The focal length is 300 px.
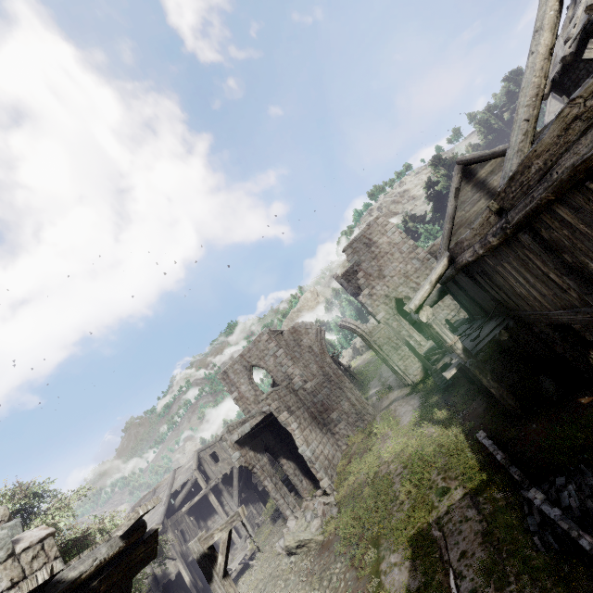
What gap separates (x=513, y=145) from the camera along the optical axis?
6.27m

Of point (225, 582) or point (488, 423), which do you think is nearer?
point (225, 582)

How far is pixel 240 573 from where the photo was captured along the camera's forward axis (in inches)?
749

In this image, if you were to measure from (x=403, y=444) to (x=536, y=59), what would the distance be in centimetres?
1463

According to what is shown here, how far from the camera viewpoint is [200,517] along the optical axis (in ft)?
81.6

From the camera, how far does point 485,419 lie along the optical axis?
37.0 feet

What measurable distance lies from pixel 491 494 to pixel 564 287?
230 inches

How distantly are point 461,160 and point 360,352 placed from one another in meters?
60.9

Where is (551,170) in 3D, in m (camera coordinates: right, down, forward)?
(3.73, -1.83, 4.33)

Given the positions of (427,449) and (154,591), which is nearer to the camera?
(427,449)

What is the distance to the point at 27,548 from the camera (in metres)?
5.28

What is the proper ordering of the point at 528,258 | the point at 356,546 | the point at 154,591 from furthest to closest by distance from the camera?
the point at 154,591 → the point at 356,546 → the point at 528,258

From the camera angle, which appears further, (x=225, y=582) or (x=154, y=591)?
(x=154, y=591)

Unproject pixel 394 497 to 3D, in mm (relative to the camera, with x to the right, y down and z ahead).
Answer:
(3786, 7770, 11484)

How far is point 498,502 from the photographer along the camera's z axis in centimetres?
770

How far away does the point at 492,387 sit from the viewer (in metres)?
10.1

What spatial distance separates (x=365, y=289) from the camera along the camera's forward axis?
907 inches

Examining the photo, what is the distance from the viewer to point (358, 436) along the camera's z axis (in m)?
20.8

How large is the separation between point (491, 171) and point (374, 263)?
987cm

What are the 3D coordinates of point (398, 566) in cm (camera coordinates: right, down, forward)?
(290, 765, 840)

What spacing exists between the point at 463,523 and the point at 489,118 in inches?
2910

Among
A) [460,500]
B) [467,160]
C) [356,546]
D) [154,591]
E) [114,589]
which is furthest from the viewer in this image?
[154,591]

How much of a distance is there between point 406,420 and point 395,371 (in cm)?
534
